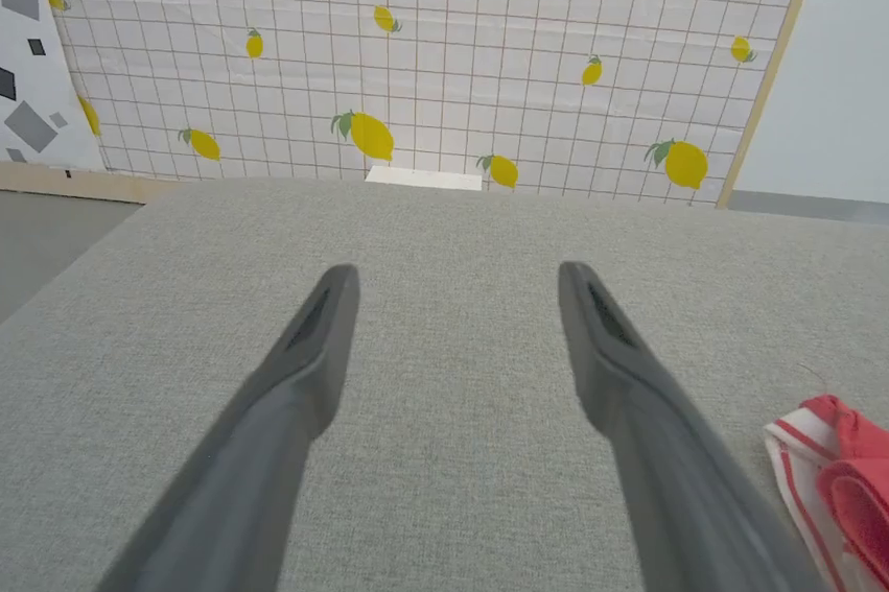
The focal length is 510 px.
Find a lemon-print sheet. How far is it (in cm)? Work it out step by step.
Pixel: (515, 36)
Endpoints: (65, 45), (773, 45)
Size in pixels = 773 − 65 = 708 px
Real size ≈ 126.9 cm
Depth = focal length × real size ÷ size in pixels = 510 × 126.9 ÷ 708 = 91.4 cm
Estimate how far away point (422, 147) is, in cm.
98.5
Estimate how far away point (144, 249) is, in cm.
38.8
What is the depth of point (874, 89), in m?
1.014
